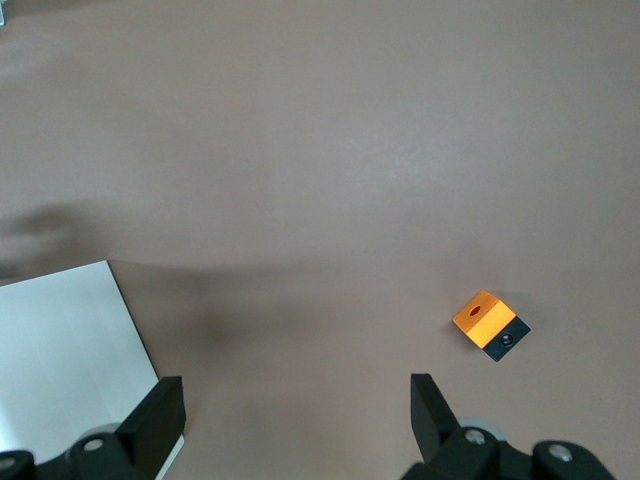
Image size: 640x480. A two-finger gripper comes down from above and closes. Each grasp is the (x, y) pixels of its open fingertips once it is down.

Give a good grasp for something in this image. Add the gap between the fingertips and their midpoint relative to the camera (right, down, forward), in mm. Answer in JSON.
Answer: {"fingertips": [[472, 347], [511, 304]], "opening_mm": 90, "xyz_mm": [262, 131, 598]}

